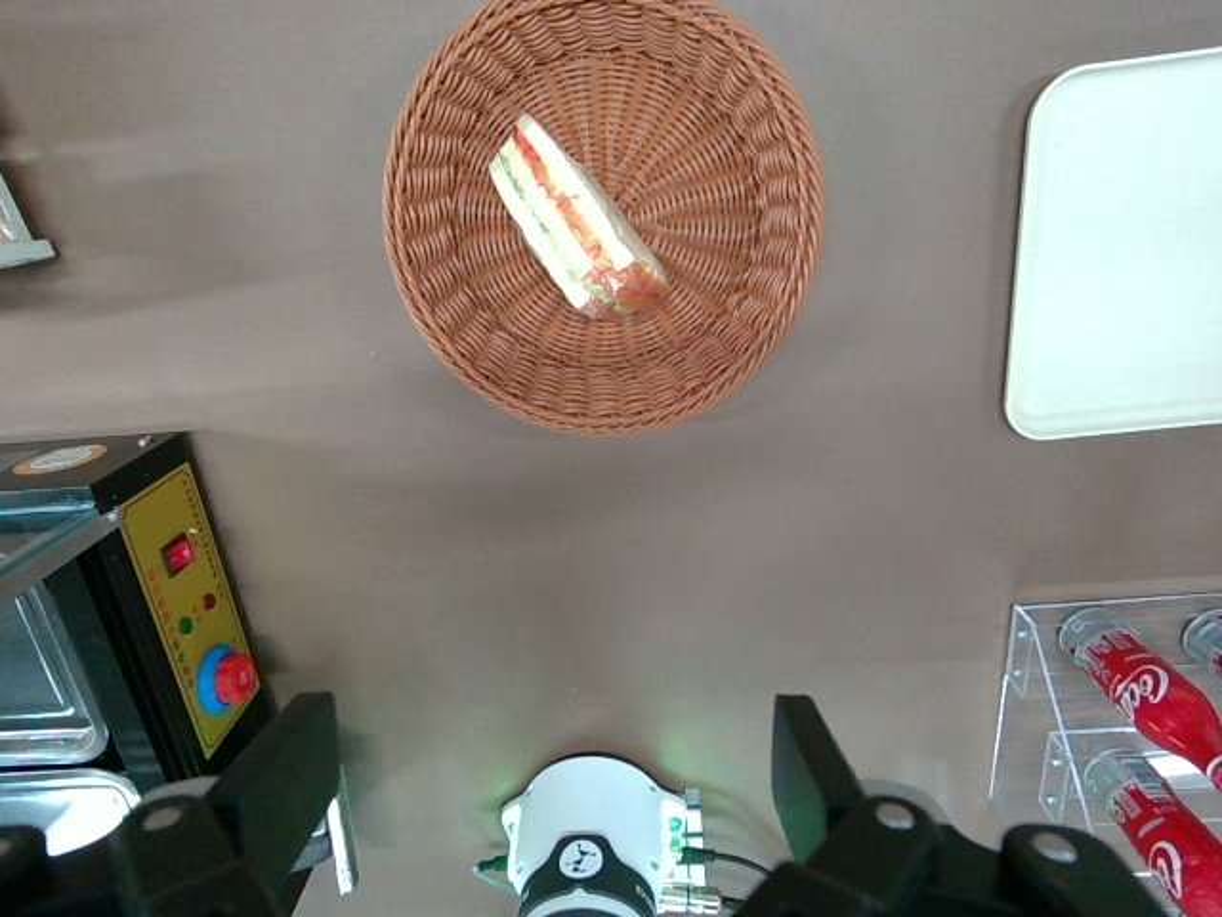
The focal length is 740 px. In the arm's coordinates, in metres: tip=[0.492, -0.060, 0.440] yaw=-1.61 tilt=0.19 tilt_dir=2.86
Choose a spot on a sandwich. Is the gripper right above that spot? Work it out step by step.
Sandwich: pixel (573, 220)
Spot straight below the gripper: (621, 342)
Error right in the picture: about -0.025 m
Error up in the picture: about 0.092 m
Picture right, in the arm's axes = (cos(yaw), sin(yaw)) = (cos(-1.61), sin(-1.61)) = (-0.039, -0.999)
Picture up, in the arm's axes = (-sin(yaw), cos(yaw)) = (0.999, -0.039)
Move = error right * picture right + error up * picture up = -0.025 * (-0.039, -0.999) + 0.092 * (0.999, -0.039) = (0.093, 0.021) m
Goal = tip + move = (0.492, -0.060) + (0.093, 0.021) = (0.585, -0.039) m
Length of the move = sqrt(0.093^2 + 0.021^2) = 0.095 m
Lined up (within 0.02 m)? 0.095 >= 0.02, so no
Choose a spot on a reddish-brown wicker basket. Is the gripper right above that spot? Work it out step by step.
Reddish-brown wicker basket: pixel (743, 287)
Spot straight below the gripper: (621, 342)
Error right in the picture: about 0.089 m
Error up in the picture: about 0.042 m
Picture right, in the arm's axes = (cos(yaw), sin(yaw)) = (cos(-1.61), sin(-1.61)) = (-0.039, -0.999)
Picture up, in the arm's axes = (-sin(yaw), cos(yaw)) = (0.999, -0.039)
Move = error right * picture right + error up * picture up = 0.089 * (-0.039, -0.999) + 0.042 * (0.999, -0.039) = (0.038, -0.091) m
Goal = tip + move = (0.492, -0.060) + (0.038, -0.091) = (0.530, -0.151) m
Length of the move = sqrt(0.038^2 + (-0.091)^2) = 0.099 m
Lined up (within 0.02 m)? 0.099 >= 0.02, so no
